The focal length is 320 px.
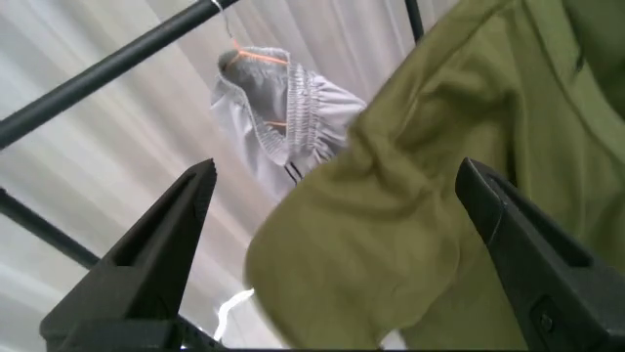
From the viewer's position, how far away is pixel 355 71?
1388 mm

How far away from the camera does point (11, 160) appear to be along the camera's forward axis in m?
0.91

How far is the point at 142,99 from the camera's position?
1.01 m

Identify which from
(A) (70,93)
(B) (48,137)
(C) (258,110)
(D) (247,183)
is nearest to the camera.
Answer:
(A) (70,93)

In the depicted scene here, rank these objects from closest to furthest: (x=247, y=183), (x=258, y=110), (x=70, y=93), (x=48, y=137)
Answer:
(x=70, y=93) → (x=258, y=110) → (x=48, y=137) → (x=247, y=183)

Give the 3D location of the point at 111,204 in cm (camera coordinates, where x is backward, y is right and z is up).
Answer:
(-108.3, -69.2, -9.3)

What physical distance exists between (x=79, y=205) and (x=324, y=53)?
1048 mm

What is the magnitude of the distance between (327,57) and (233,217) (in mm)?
774

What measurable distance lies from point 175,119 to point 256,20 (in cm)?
45.3

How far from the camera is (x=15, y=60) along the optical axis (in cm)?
84.3

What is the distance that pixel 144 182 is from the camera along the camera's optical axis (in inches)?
43.75

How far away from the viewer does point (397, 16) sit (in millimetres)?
1393

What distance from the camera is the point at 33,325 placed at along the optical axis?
106.1 cm

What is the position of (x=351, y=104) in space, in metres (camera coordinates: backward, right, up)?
(-0.403, 0.051, 0.094)

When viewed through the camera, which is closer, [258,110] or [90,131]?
[258,110]

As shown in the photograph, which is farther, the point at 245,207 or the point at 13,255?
the point at 245,207

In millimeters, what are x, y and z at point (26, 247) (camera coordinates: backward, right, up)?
(-982, -902, -221)

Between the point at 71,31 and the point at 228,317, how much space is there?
1256mm

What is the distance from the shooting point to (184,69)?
1.05 meters

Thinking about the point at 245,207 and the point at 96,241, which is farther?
the point at 245,207

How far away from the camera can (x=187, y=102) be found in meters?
1.09

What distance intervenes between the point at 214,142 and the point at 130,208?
0.38 meters

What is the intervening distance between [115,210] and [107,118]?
324 mm
